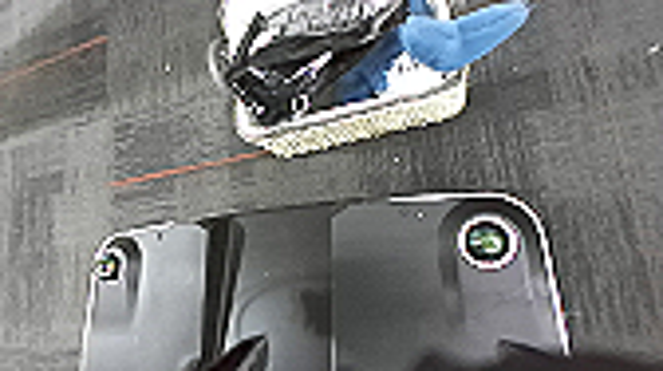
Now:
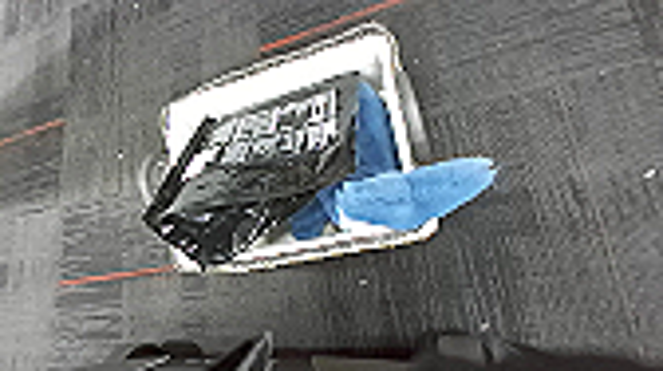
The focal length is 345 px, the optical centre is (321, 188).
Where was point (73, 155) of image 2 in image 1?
[119, 69]
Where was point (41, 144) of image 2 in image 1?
[85, 61]
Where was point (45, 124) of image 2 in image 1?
[89, 41]
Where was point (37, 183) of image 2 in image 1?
[83, 98]
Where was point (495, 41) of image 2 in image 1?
out of view
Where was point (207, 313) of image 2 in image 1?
[255, 197]
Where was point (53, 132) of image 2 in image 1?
[96, 49]
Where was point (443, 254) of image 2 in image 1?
[469, 130]
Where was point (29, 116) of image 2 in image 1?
[70, 36]
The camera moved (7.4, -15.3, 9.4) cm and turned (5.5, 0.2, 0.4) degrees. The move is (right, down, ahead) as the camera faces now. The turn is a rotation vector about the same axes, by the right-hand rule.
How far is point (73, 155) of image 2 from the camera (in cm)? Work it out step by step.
Same point in image 1: (119, 69)
Lens distortion: small
With the camera's turn undone = (119, 69) rotated by (-5.5, -0.2, -0.4) degrees = (122, 106)
Disparity in x = 122 - 73 = 49 px
Pixels from centre = 122 - 321 = -199 px
Depth = (focal length * move right - pixels from centre * move ahead) / disparity = (345 * 7.4 - (-199) * 9.4) / 49 = (2553 - (-1870.6)) / 49 = 4423.6 / 49 = 90.3 cm
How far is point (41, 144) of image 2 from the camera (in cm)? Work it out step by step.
Same point in image 1: (85, 61)
Lens distortion: small
With the camera's turn undone = (85, 61) rotated by (-5.5, -0.2, -0.4) degrees = (90, 99)
Disparity in x = 90 - 41 = 49 px
Pixels from centre = 90 - 321 = -231 px
Depth = (focal length * move right - pixels from centre * move ahead) / disparity = (345 * 7.4 - (-231) * 9.4) / 49 = (2553 - (-2171.4)) / 49 = 4724.4 / 49 = 96.4 cm
